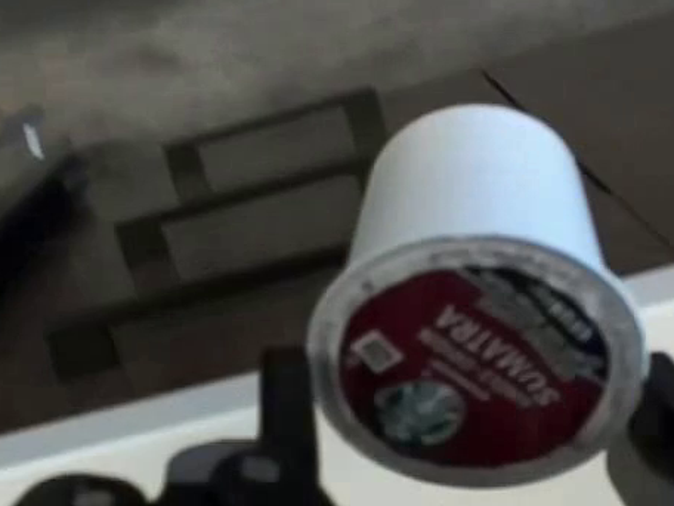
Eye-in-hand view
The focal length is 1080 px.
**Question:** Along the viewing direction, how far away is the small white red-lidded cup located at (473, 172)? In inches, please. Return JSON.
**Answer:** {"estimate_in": 6.5}

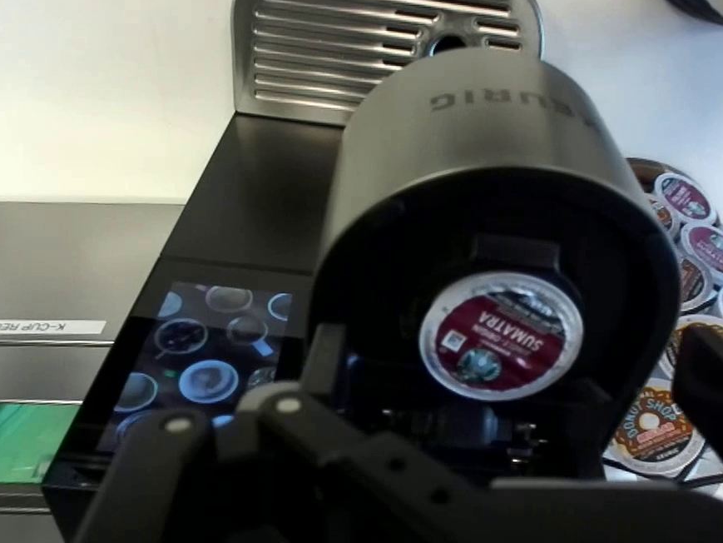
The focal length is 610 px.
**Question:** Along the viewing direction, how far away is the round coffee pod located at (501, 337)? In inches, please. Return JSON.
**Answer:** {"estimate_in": 7.3}

